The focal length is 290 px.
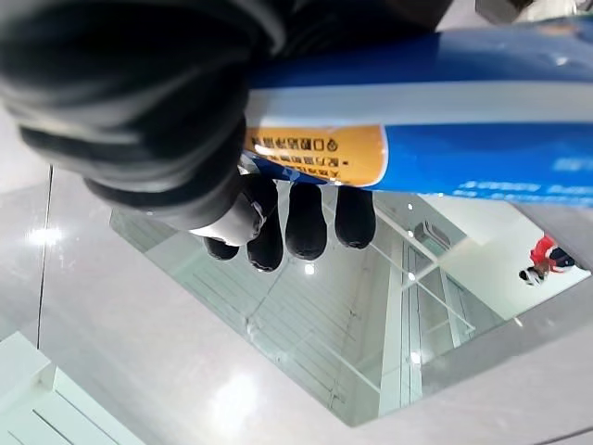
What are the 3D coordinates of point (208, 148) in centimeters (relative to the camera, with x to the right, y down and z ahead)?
(-1.7, -2.0, 6.8)

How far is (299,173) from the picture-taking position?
0.312 feet

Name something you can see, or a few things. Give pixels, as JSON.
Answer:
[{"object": "tube", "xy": [482, 148]}]

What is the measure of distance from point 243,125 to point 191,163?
0.86 inches

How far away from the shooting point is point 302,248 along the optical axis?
0.450 ft

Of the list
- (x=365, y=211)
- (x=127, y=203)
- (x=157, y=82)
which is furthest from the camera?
(x=365, y=211)

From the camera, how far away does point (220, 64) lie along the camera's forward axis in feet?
0.203

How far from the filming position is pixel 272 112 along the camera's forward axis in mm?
78

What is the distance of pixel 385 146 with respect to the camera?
0.219ft

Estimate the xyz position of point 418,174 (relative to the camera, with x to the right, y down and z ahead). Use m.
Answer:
(0.031, -0.014, 0.067)

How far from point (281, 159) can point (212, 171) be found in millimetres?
23

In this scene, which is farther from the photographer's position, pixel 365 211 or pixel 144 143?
pixel 365 211

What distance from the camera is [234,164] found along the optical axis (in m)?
0.080

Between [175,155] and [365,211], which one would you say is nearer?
[175,155]

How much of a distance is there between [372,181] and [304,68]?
0.033m

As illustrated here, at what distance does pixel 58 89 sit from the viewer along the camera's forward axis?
4.8 cm

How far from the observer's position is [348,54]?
0.222ft

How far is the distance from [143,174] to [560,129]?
3.15 inches
